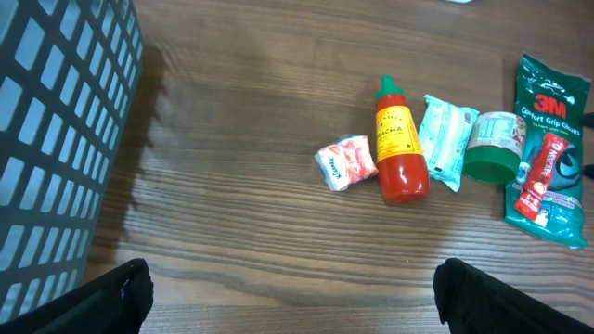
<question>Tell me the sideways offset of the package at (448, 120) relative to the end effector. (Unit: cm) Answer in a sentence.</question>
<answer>Lining my fingers up with the package at (448, 120) takes a sideways move of 21.5 centimeters right.</answer>
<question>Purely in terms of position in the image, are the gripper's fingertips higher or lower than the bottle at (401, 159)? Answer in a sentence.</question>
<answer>In the image, the gripper's fingertips appear lower than the bottle at (401, 159).</answer>
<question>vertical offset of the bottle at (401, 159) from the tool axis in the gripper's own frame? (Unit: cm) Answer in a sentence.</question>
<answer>The up/down offset of the bottle at (401, 159) from the tool axis, in the end effector's frame, is 8.0 centimeters down.</answer>
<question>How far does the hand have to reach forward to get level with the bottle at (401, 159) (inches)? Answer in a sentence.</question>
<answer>In the pointing direction, the distance still to close between the jaws and the bottle at (401, 159) is 10.5 inches.</answer>
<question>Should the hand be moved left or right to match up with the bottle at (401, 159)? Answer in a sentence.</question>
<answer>Relative to the gripper, the bottle at (401, 159) is on the right.</answer>
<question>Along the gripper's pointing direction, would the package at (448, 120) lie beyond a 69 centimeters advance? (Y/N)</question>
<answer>N</answer>
